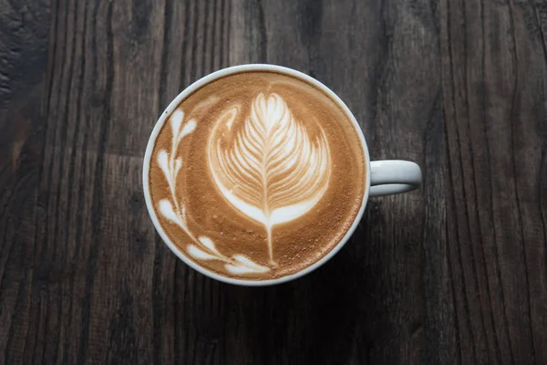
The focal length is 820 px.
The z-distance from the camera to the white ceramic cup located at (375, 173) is 36.1 centimetres.
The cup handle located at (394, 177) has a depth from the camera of 36.3 centimetres.
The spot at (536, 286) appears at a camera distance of 40.5 centimetres.
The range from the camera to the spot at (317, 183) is 35.4 centimetres.
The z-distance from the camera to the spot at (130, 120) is 40.9 centimetres.
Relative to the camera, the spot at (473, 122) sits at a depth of 41.3 centimetres.
